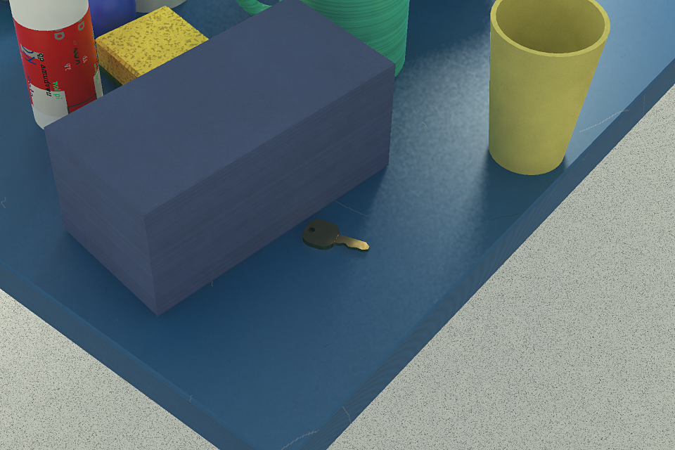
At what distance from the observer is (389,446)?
1.59 metres

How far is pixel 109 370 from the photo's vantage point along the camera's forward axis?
1662 millimetres

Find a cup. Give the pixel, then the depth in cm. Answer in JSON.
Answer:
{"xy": [539, 80], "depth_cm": 67.5}

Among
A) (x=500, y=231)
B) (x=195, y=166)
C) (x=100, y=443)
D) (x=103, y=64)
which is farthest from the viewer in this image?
(x=100, y=443)

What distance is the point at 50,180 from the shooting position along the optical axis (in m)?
0.73

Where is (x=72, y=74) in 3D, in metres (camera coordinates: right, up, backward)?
(-0.160, 0.090, -0.723)

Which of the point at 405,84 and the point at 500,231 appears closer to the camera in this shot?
the point at 500,231

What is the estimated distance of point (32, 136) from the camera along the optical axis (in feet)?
2.47

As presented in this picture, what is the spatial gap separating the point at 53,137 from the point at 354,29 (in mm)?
211

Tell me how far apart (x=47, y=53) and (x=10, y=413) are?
100.6 centimetres

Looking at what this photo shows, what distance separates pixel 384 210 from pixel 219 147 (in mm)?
128

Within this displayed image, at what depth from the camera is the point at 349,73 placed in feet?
2.22

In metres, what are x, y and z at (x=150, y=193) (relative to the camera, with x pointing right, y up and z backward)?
(-0.094, 0.016, -0.607)

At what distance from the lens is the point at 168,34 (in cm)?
78.1

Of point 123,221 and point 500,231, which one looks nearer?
point 123,221

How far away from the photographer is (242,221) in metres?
0.66

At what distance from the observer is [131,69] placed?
0.76 metres

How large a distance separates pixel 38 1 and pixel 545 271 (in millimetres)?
1237
